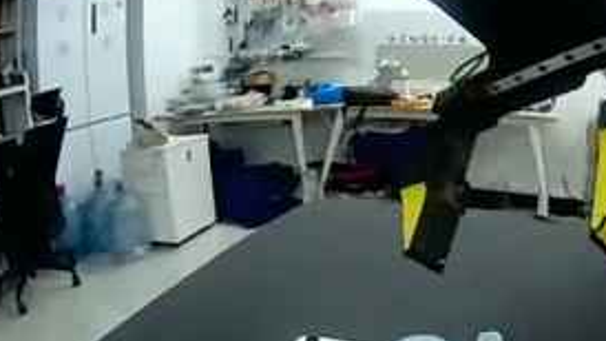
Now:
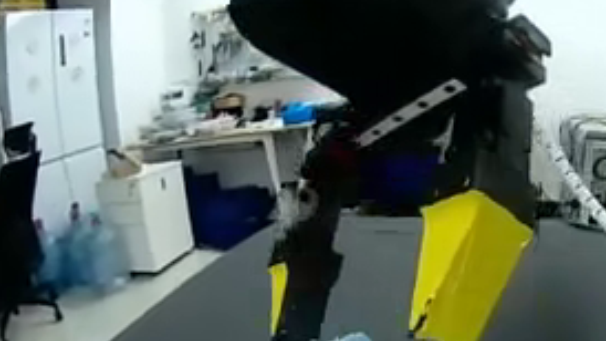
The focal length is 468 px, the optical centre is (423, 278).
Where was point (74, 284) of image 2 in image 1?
[93, 251]
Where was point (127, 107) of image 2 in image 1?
[156, 78]
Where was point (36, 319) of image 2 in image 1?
[53, 284]
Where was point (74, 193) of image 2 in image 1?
[97, 161]
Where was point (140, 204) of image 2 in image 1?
[164, 175]
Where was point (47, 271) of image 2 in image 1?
[67, 236]
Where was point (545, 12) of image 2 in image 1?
hidden
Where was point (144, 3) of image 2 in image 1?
out of view
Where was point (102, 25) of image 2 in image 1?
out of view
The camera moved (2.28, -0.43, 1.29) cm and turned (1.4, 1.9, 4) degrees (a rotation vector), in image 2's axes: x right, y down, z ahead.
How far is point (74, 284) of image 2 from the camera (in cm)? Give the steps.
Match in image 1: (93, 251)
Lens distortion: too large to triangulate
Estimated depth ~ 230.7 cm
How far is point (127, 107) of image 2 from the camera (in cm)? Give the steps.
Match in image 1: (156, 78)
Lens distortion: too large to triangulate
Estimated depth ~ 283.9 cm
